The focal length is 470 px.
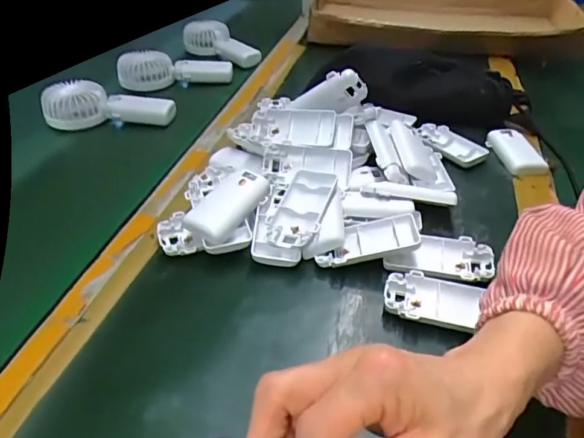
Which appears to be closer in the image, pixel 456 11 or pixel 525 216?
pixel 525 216

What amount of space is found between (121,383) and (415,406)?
222 mm

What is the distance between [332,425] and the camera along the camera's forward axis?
0.638 feet

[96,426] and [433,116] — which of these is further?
[433,116]

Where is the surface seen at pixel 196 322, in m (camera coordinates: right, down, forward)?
(-0.077, 0.083, 0.382)

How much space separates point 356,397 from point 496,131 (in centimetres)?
52.0

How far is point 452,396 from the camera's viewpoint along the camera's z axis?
199 millimetres

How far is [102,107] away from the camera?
68.4 centimetres

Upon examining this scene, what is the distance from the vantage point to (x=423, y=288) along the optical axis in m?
0.403

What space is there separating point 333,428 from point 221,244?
251 mm

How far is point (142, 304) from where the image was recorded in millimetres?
391

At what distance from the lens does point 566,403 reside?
279mm

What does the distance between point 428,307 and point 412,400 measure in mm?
218

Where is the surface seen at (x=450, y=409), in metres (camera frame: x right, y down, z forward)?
(0.066, 0.079, 0.196)

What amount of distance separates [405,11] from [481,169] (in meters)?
0.929

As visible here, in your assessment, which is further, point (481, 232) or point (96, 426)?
point (481, 232)

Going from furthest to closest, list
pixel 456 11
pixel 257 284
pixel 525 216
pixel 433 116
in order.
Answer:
pixel 456 11 → pixel 433 116 → pixel 257 284 → pixel 525 216

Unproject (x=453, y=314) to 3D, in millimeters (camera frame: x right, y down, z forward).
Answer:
(138, 82, 405)

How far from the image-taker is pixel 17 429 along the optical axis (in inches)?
11.99

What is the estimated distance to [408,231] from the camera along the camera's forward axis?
0.444 m

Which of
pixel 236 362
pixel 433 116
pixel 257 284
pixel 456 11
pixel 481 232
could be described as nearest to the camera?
pixel 236 362

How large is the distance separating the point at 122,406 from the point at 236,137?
34.8 centimetres

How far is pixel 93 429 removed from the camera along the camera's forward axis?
0.307 meters
